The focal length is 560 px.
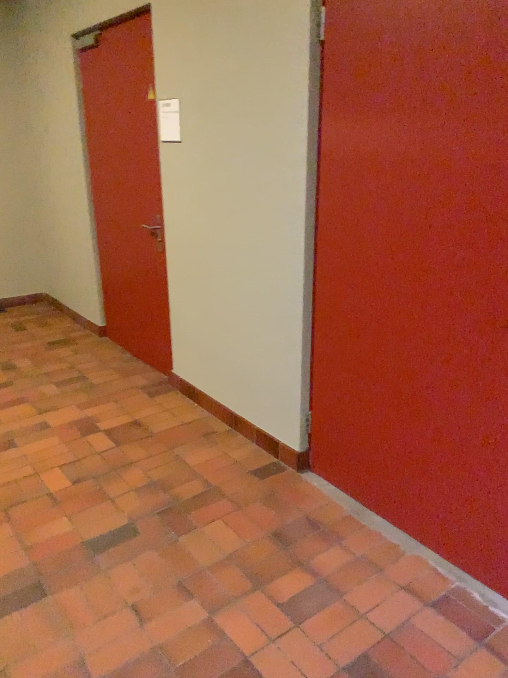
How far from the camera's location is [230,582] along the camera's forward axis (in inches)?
79.0

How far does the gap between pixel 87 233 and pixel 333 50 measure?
3039mm

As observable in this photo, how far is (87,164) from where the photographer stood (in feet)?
14.3

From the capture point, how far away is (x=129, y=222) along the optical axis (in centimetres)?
384

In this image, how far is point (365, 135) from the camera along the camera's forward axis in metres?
2.03

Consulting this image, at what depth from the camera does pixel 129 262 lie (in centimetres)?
395

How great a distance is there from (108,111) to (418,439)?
9.89ft

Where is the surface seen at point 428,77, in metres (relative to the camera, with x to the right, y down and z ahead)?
(0.55, -0.80, 1.77)

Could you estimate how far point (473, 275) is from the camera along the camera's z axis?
1.79 meters

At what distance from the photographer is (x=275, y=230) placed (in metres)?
2.53

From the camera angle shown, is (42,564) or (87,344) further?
(87,344)

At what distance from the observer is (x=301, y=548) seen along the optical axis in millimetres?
2180

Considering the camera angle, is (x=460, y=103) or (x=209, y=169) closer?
(x=460, y=103)

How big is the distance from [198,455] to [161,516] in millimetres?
502

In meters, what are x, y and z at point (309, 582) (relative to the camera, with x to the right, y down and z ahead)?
(0.20, 0.90, 2.01)

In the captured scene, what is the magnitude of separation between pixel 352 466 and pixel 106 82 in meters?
2.97

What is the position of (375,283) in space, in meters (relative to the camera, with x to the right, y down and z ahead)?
(0.47, -0.18, 2.14)

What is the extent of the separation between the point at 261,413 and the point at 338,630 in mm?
1245

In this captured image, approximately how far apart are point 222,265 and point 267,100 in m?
0.86

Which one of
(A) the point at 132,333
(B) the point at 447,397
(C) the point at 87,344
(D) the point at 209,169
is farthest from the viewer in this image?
(C) the point at 87,344

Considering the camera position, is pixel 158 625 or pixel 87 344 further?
pixel 87 344

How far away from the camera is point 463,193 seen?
1.75 meters

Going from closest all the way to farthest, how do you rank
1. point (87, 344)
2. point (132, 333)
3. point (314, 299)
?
point (314, 299), point (132, 333), point (87, 344)
